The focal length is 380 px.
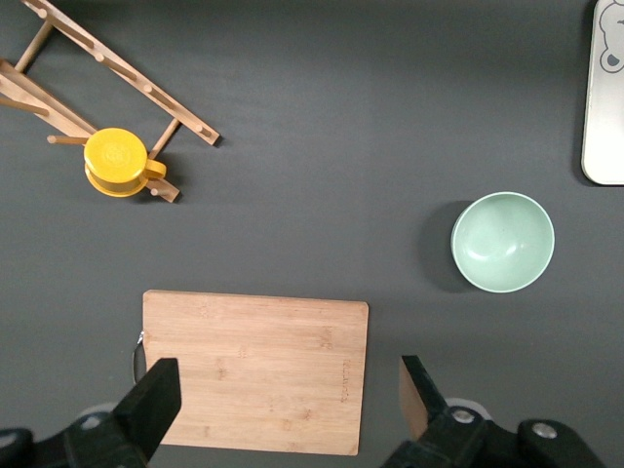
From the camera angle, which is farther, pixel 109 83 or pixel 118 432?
pixel 109 83

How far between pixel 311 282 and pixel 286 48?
33.5 centimetres

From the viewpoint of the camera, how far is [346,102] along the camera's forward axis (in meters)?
0.535

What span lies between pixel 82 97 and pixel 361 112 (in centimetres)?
40.0

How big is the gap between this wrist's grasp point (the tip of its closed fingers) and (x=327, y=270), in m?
0.396

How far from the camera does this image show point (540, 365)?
1.868 feet

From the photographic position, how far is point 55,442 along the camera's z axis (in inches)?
4.11

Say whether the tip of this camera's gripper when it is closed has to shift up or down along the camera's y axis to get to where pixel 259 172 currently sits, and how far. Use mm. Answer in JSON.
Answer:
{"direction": "up", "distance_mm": 157}

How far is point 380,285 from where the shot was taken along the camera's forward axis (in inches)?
22.06

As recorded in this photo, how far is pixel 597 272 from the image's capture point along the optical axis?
1.817 feet

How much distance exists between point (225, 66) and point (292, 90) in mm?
101

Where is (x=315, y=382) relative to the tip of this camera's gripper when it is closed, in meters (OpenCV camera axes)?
(0.011, 0.154, 0.400)

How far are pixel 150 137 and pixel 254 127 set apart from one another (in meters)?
0.152

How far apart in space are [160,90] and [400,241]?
1.283 ft

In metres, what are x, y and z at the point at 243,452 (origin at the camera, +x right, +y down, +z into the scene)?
(-0.112, 0.337, 0.588)

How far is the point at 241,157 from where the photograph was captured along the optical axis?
54.4cm

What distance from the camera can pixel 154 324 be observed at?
0.560 metres

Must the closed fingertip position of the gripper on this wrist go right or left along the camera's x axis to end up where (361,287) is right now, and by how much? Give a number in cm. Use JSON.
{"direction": "right", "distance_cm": 7.9}

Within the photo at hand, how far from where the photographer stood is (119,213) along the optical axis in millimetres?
555

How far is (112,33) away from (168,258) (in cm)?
32.8

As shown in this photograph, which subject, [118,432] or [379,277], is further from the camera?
[379,277]

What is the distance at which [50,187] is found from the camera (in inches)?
21.73

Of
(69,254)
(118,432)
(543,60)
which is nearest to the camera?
(118,432)

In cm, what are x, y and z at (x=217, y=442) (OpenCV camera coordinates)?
(-15.0, 31.5, 57.8)

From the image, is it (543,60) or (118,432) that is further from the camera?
(543,60)

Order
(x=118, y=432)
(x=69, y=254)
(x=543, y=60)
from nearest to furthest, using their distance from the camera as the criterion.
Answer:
(x=118, y=432) → (x=543, y=60) → (x=69, y=254)

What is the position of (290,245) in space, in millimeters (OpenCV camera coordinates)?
(-37, 11, 556)
